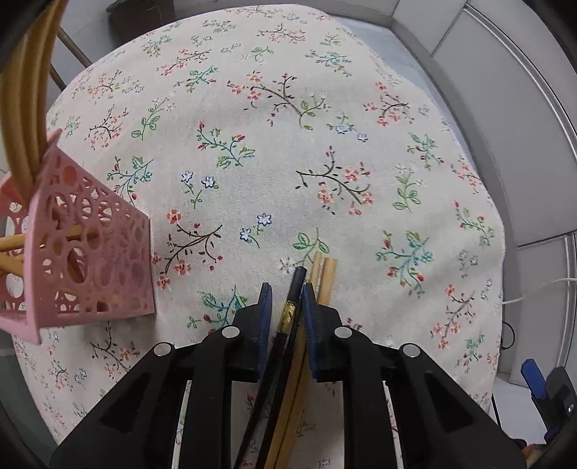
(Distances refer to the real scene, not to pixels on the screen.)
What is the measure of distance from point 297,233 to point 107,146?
0.19 m

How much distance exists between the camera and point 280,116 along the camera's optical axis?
16.0 centimetres

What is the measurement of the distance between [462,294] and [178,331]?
0.22 m

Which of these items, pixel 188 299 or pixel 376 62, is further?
pixel 376 62

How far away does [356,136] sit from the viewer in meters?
0.16

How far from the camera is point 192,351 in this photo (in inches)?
2.79

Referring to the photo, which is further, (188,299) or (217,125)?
(217,125)

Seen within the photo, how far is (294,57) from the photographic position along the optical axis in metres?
0.17

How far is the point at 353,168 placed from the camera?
156mm

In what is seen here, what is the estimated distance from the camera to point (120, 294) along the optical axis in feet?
0.29

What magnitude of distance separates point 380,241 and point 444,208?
7.1 centimetres

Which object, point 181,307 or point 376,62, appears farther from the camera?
point 376,62

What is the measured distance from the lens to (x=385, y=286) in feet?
0.45

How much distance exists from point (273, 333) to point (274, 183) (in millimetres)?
98

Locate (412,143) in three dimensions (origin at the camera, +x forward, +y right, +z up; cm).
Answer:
(16.8, 11.3, 8.4)

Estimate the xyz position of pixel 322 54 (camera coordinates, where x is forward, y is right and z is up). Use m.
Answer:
(0.175, 0.036, 0.192)

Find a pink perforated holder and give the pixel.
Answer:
(87, 245)

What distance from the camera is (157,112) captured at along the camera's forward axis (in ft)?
0.48

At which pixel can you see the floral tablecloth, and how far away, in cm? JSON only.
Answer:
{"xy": [289, 162], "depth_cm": 15.2}
